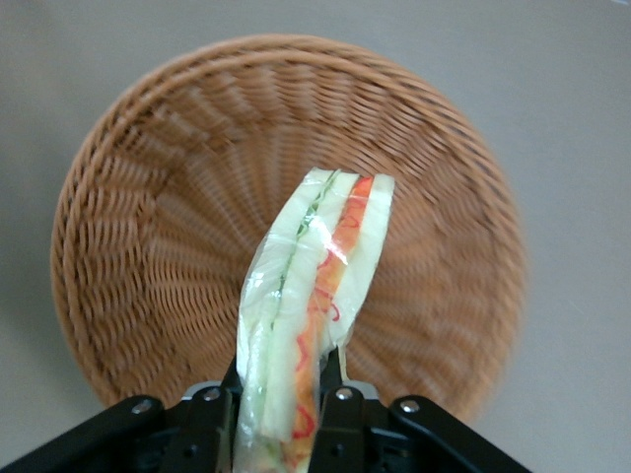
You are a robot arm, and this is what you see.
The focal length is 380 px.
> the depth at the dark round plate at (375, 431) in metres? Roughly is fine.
Can't see any dark round plate
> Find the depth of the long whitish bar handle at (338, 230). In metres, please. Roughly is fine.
Not in view
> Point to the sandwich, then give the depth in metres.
(316, 285), 0.14 m
